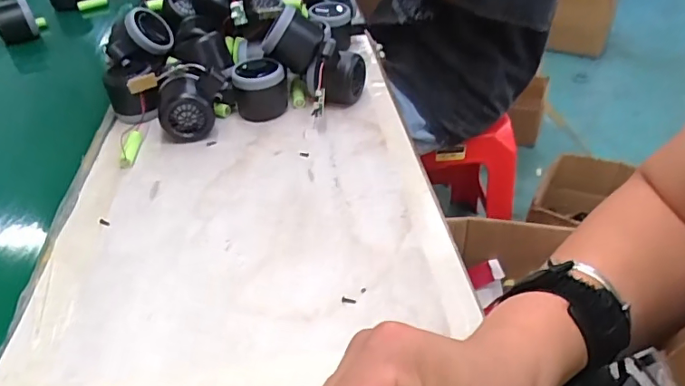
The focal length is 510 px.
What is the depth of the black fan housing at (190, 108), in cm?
55.8
